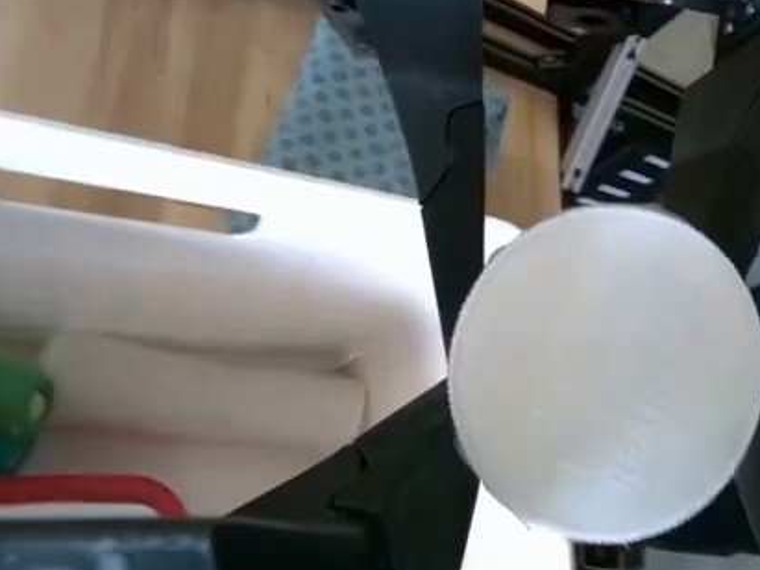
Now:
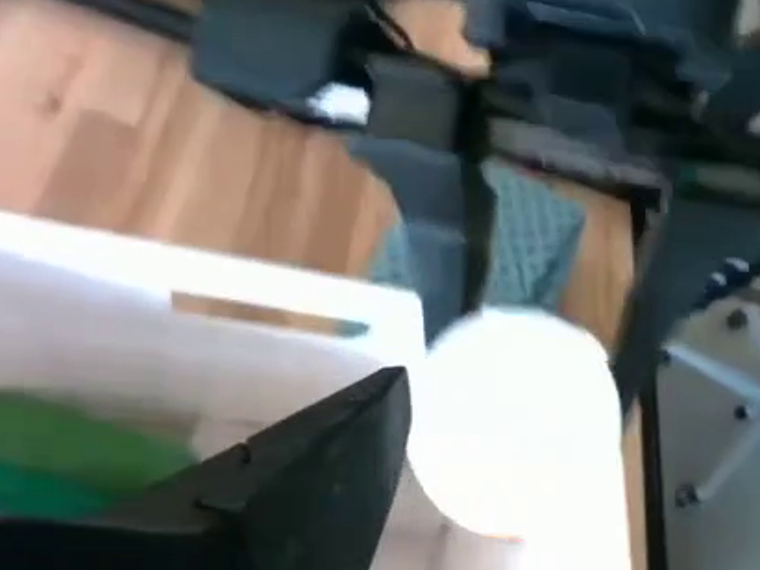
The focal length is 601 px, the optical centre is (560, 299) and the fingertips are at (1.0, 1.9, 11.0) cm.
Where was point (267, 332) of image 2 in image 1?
[137, 227]
